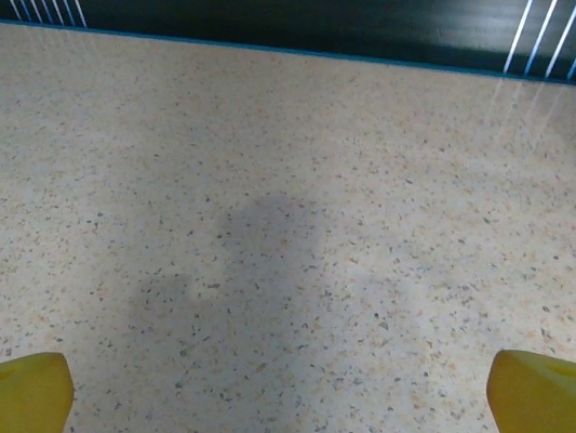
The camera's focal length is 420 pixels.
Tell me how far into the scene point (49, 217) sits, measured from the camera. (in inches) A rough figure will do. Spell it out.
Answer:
Twelve inches.
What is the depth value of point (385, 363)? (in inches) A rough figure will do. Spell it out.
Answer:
Nine inches.
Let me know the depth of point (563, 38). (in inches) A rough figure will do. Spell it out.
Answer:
Fifteen inches.
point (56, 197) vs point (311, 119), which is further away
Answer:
Point (311, 119).
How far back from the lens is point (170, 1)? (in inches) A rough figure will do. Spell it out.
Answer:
Nineteen inches.
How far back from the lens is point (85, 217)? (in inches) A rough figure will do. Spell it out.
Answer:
Twelve inches.
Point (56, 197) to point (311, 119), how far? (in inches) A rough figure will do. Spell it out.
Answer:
Eight inches.
